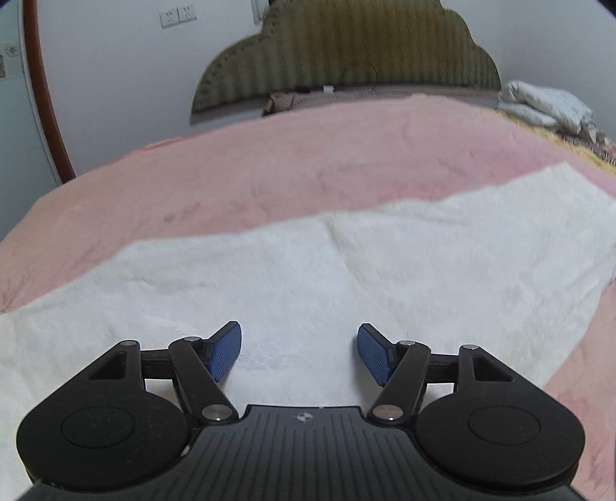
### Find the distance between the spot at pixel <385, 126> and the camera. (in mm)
Around 471 millimeters

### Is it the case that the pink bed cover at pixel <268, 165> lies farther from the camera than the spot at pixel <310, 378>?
Yes

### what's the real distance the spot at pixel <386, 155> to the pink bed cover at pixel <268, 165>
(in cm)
Around 14.9 centimeters

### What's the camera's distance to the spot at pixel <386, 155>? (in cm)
Around 34.7 centimeters

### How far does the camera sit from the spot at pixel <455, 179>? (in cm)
Around 28.3 centimeters

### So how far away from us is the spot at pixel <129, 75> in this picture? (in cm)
Around 102.0 centimeters

